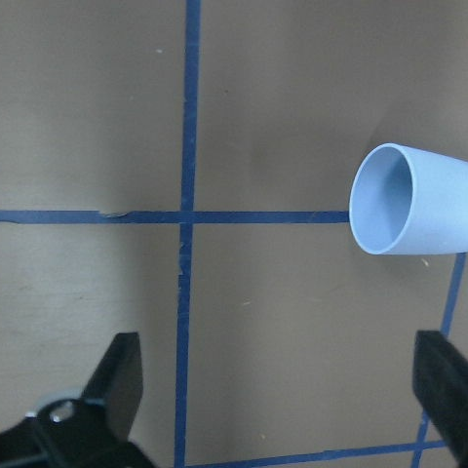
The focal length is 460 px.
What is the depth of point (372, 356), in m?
0.416
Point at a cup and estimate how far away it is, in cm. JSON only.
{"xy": [418, 202], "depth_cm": 29.0}
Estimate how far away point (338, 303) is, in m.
0.393
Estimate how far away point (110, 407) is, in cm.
11.4
